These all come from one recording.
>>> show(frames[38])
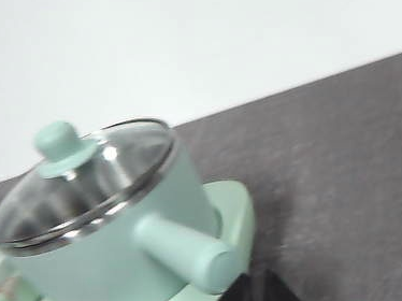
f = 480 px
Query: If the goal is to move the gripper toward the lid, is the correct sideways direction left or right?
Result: left
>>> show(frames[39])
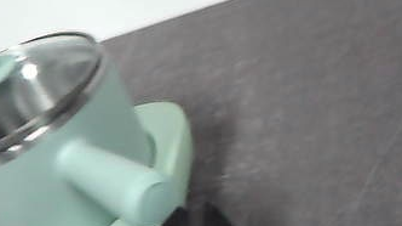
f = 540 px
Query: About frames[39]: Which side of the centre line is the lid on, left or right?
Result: left
